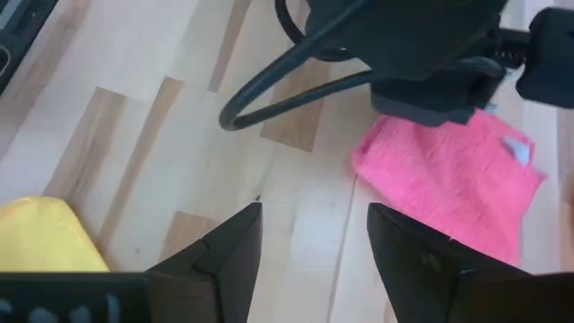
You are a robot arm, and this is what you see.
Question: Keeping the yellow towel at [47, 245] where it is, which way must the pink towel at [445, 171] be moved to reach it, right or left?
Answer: left

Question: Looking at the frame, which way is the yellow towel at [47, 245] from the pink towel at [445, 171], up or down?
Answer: down

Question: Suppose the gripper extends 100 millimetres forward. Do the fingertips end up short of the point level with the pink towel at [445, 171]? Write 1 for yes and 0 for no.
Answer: 1

